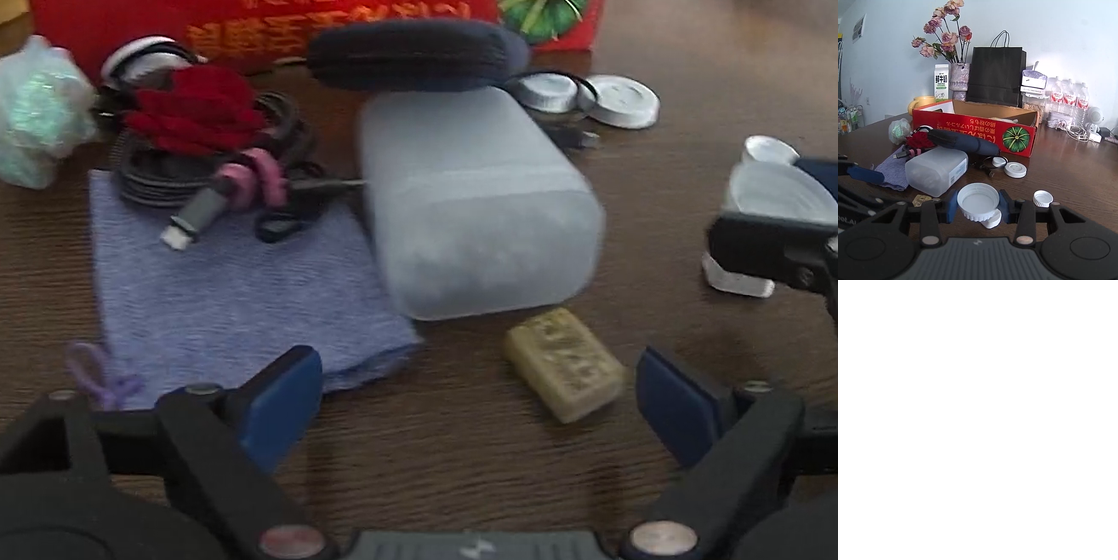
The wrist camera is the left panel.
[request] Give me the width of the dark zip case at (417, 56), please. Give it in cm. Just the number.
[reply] 2.5
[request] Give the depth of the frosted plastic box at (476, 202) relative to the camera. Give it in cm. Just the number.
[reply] 17.6
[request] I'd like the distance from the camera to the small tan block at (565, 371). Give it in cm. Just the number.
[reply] 17.4
